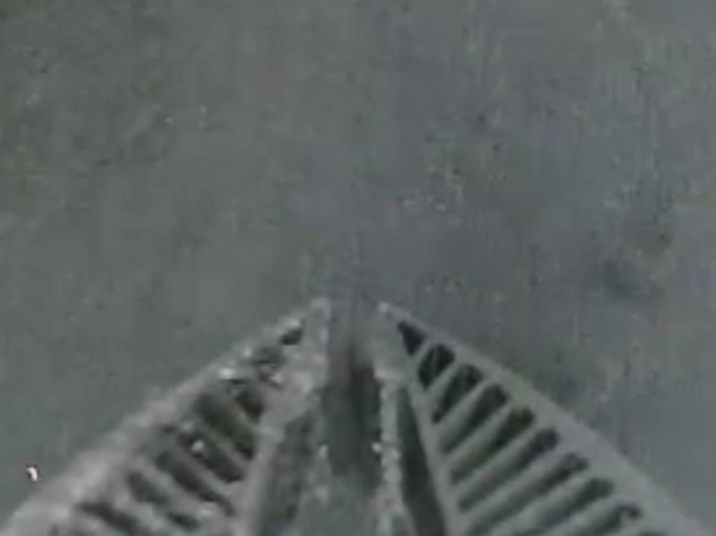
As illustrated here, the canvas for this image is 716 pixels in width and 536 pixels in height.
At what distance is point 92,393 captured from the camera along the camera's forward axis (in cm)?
23.3

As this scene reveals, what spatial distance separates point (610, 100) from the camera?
303 mm

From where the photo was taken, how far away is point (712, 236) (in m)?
0.313

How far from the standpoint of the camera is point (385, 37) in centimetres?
27.4

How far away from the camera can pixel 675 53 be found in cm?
31.6

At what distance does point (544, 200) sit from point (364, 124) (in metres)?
0.052

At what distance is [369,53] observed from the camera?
271 mm

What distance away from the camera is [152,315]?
0.789 ft

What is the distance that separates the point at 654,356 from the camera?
29.8cm

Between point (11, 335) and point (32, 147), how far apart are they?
0.036 metres

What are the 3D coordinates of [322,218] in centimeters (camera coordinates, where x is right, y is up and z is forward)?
(-0.8, 1.1, 26.0)

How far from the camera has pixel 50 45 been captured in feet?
0.780

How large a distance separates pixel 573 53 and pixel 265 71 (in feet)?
0.286

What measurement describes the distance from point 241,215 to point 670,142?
125mm

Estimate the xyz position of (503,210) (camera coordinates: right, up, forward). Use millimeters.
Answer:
(35, 14, 283)

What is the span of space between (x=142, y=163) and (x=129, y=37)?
0.086ft

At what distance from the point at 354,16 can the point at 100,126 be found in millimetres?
66

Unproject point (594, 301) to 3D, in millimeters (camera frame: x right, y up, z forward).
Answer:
(59, -9, 292)
